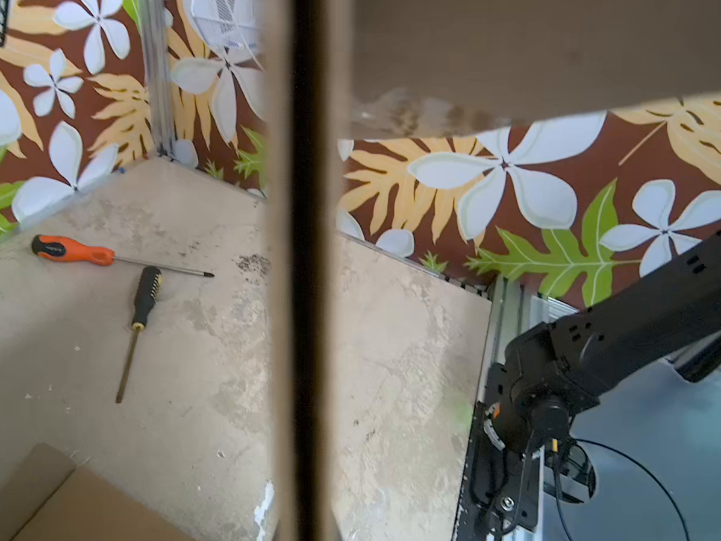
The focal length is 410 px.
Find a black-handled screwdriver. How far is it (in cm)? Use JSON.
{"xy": [151, 276], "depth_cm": 56.8}
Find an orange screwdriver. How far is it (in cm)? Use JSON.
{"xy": [58, 248], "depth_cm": 57.7}
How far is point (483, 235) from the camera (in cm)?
69.9
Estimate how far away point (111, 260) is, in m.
0.603
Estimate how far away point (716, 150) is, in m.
0.497
